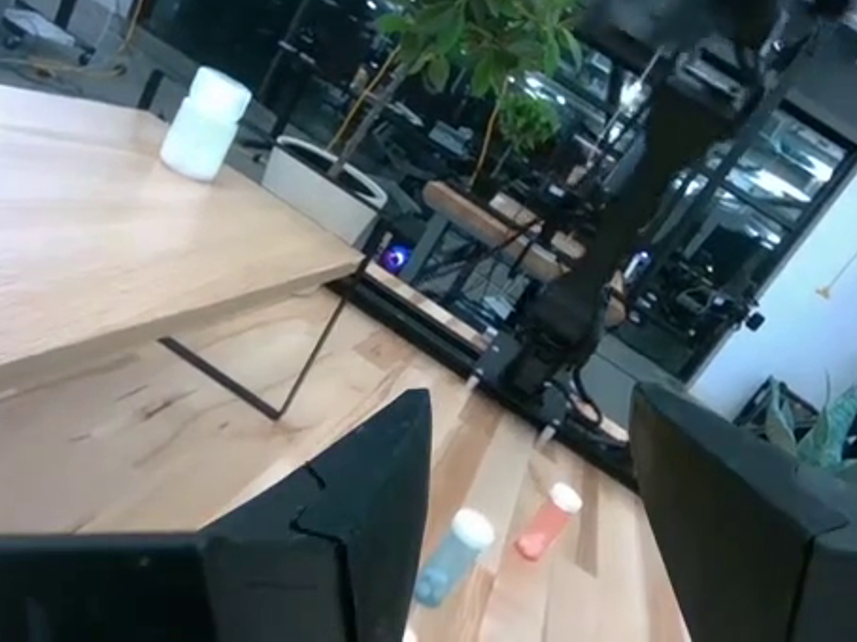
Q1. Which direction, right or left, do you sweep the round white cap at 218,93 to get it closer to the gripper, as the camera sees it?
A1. right

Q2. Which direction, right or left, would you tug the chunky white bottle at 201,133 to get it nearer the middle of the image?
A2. right

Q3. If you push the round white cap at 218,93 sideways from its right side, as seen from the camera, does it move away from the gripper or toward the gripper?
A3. away from the gripper

